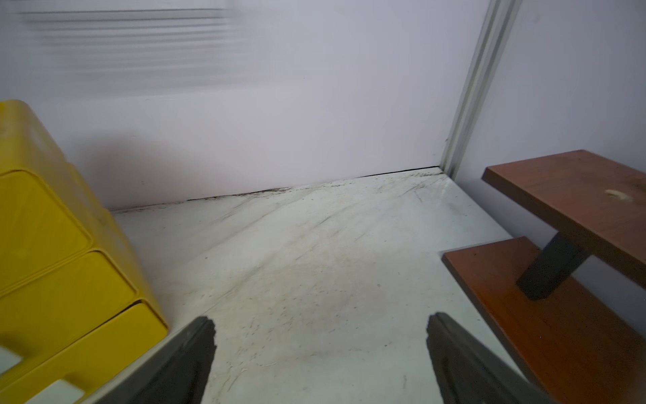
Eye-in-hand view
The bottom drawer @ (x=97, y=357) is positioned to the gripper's left.
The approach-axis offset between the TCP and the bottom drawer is 2.7 inches.
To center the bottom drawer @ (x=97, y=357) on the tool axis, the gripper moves 8.5 inches to the left and 5.5 inches down.
